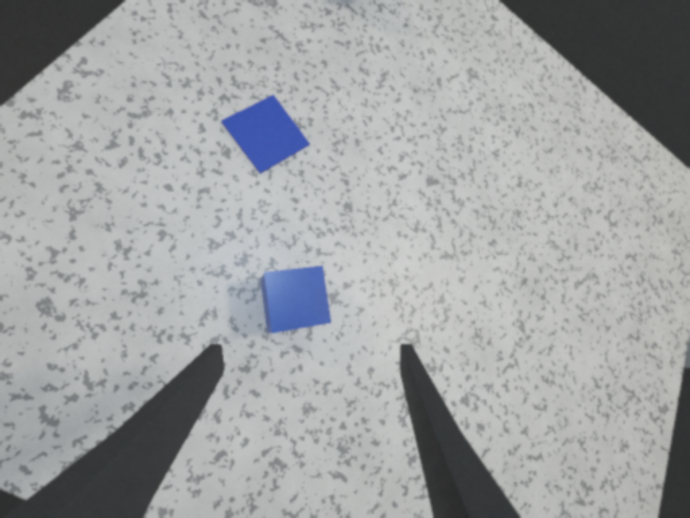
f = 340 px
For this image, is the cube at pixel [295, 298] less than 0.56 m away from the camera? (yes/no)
yes
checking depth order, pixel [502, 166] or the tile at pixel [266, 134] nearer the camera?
The tile at pixel [266, 134] is nearer the lens.
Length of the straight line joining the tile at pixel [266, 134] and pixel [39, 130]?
Roughly 0.19 m.
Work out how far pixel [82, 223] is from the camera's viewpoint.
Close to 0.29 m.
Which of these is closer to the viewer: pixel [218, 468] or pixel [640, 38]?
Pixel [218, 468] sits closer.
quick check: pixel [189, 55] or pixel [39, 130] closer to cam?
It looks like pixel [39, 130] is nearer.
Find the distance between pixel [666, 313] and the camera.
Somewhere near 0.49 m.
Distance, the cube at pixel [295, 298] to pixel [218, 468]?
The distance is about 0.16 m.
